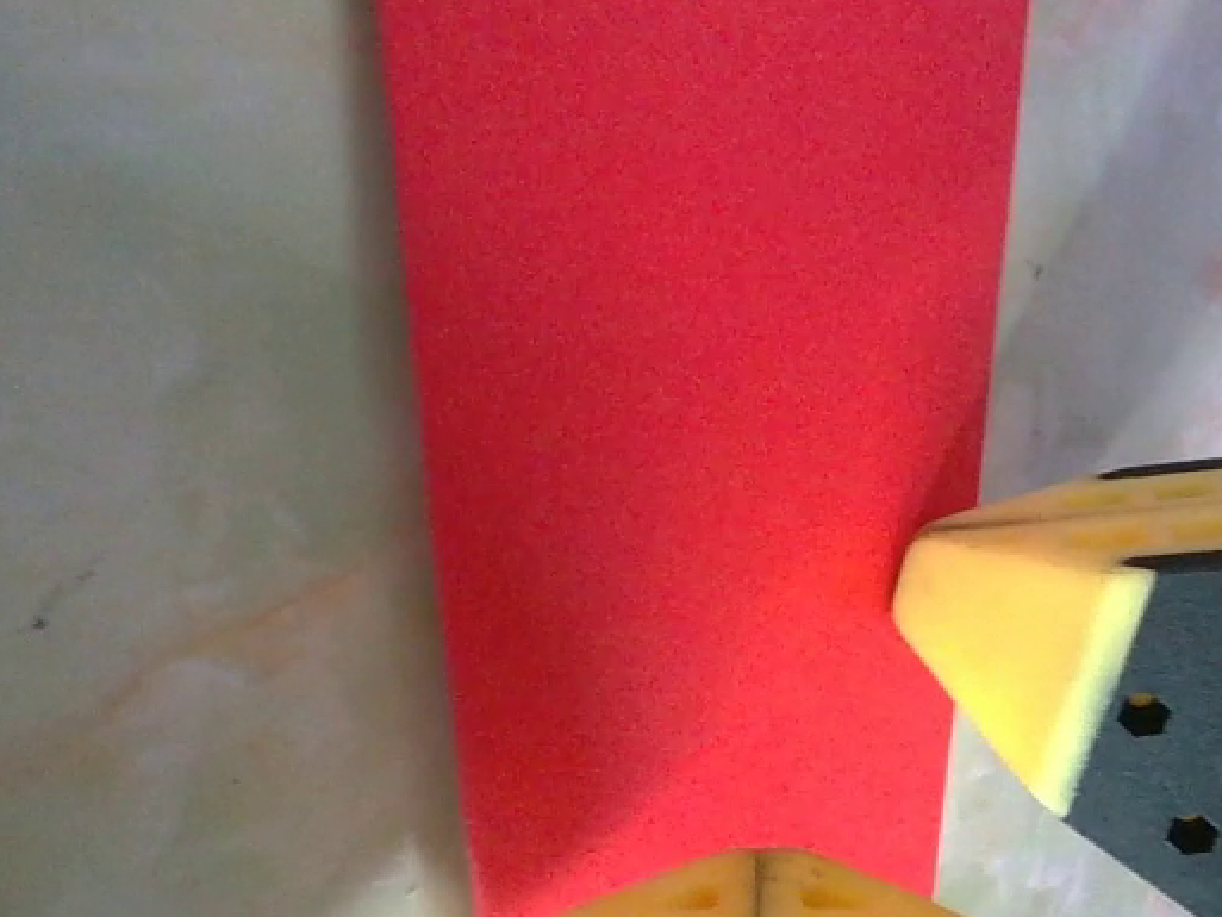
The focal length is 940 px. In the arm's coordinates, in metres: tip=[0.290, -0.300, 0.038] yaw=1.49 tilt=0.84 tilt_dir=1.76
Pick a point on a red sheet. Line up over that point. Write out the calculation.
Red sheet: at (703, 208)
Spot straight below the gripper: (614, 756)
Offset right in the image ≈ 0.013 m
Offset up in the image ≈ 0.061 m
Image right, in the arm's axes = (cos(yaw), sin(yaw)) = (cos(1.49), sin(1.49)) = (0.081, 0.997)
Image up, in the arm's axes = (-sin(yaw), cos(yaw)) = (-0.997, 0.081)
Move = offset right * image right + offset up * image up = 0.013 * (0.081, 0.997) + 0.061 * (-0.997, 0.081) = (-0.060, 0.018) m
Target = tip + move = (0.290, -0.300) + (-0.060, 0.018) = (0.230, -0.282) m
Length of the move = sqrt((-0.060)^2 + 0.018^2) = 0.063 m
Lined up already (within 0.02 m)? 0.063 >= 0.02, so no
